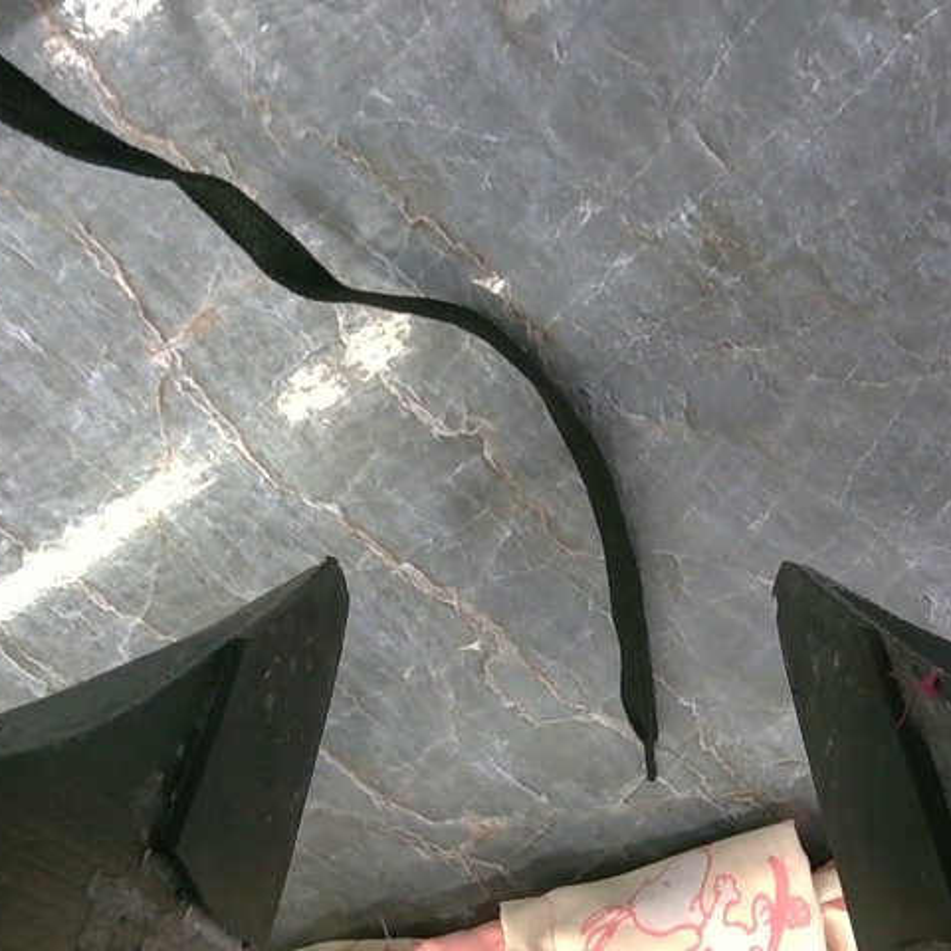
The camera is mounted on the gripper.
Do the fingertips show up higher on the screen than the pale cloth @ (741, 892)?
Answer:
yes
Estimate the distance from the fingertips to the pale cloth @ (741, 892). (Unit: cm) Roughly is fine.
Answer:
~12 cm
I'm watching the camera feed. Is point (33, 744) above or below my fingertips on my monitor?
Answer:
below
